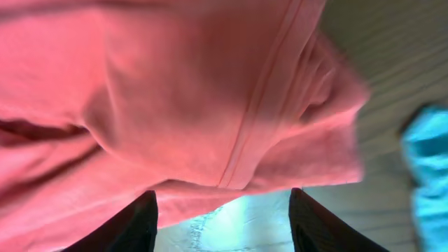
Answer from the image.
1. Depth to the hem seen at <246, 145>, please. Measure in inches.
It's about 6.2 inches away.
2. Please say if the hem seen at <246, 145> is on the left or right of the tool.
Right.
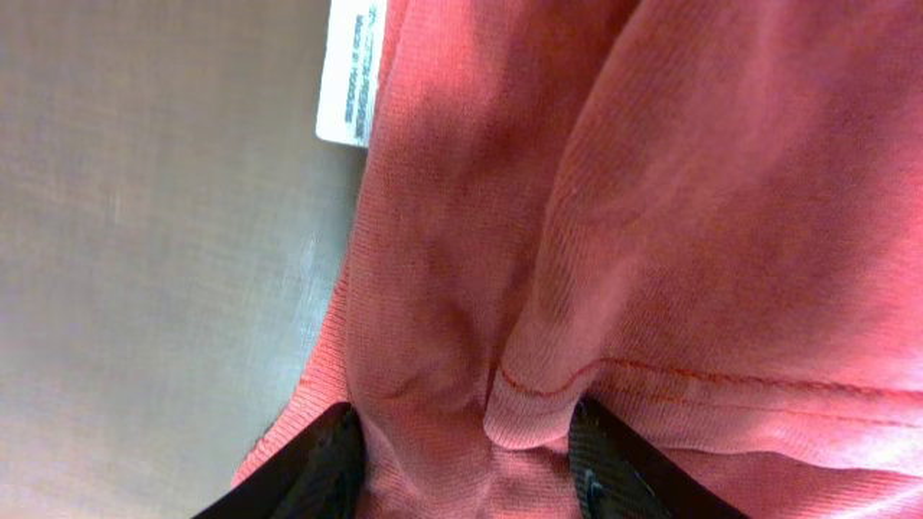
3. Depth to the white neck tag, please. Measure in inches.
It's about 3.2 inches away.
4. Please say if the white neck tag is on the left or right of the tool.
Left.
